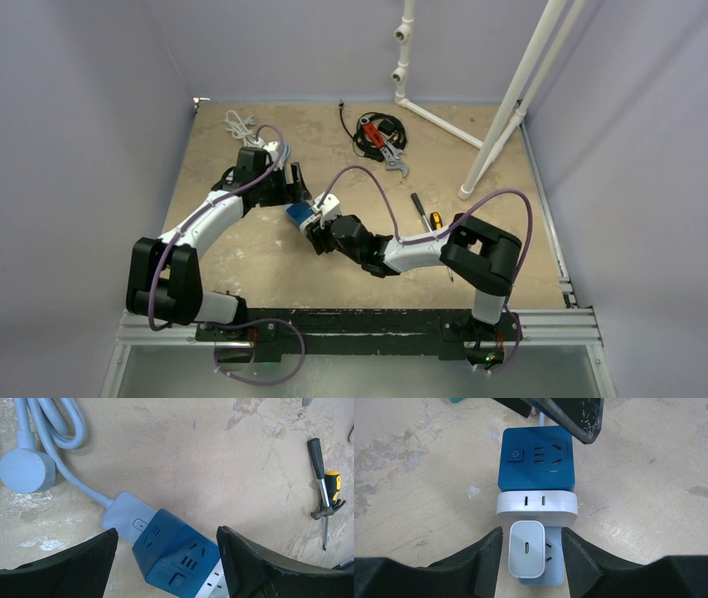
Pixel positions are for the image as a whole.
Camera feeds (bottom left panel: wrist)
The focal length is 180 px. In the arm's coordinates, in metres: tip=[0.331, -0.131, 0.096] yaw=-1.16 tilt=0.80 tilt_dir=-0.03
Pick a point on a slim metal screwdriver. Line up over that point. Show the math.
Slim metal screwdriver: at (332, 483)
Spot straight below the gripper: (156, 518)
Offset right in the image ≈ 0.373 m
Offset up in the image ≈ 0.033 m
Image right, in the arm's axes = (cos(yaw), sin(yaw)) = (cos(-1.16), sin(-1.16)) = (0.399, -0.917)
Image up, in the arm's axes = (-sin(yaw), cos(yaw)) = (0.917, 0.399)
Move = offset right · image right + offset up · image up = 0.373 · (0.399, -0.917) + 0.033 · (0.917, 0.399) = (0.179, -0.329) m
New position = tip + move = (0.331, -0.131) + (0.179, -0.329) = (0.510, -0.460) m
Distance to move = √(0.179² + (-0.329)²) = 0.375 m
Lined up before moving (within 0.02 m)? 0.375 ≥ 0.02, so no
